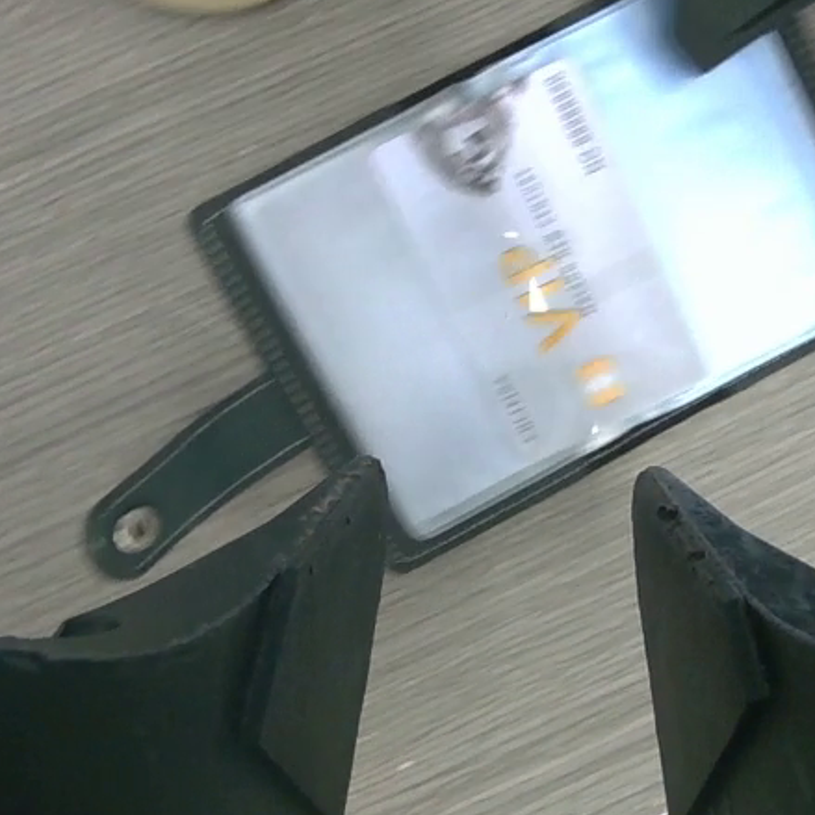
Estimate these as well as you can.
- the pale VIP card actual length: 0.089m
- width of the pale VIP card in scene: 0.051m
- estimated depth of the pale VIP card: 0.193m
